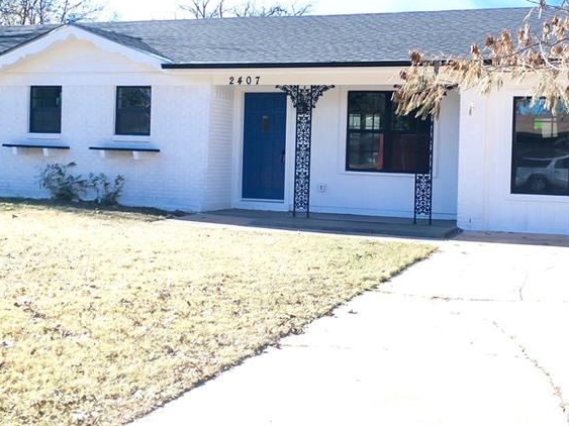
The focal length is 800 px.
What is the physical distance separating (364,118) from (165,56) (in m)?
4.24

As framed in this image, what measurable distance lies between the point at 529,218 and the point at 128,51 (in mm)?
8227

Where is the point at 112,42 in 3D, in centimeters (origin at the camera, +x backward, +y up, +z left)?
(-1579, 339, 342)

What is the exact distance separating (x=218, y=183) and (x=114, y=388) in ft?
37.2

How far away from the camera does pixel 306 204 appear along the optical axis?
50.7ft

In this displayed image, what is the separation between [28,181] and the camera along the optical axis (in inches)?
682

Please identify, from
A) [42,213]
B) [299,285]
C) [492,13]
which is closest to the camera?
[299,285]

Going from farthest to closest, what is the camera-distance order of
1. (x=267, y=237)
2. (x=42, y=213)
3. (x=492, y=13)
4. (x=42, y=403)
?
(x=492, y=13) > (x=42, y=213) > (x=267, y=237) > (x=42, y=403)

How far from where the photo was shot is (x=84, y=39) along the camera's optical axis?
16.2m

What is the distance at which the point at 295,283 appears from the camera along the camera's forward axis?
27.7ft

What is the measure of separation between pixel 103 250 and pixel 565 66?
6433mm

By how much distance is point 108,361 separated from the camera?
18.3 ft

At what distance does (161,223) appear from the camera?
13.9 metres

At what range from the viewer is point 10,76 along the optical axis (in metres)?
17.3

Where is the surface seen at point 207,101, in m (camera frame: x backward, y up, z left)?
(-15.63, 2.20, 1.51)

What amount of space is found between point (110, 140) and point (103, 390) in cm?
1199

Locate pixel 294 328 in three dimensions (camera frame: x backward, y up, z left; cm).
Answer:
(-671, -96, -9)

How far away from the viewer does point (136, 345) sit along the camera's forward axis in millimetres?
5991

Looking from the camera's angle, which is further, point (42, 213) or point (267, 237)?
point (42, 213)

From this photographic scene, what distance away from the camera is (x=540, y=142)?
13309mm

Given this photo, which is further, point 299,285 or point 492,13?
point 492,13

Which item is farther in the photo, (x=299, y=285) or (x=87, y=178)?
(x=87, y=178)

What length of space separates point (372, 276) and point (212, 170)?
24.4 feet
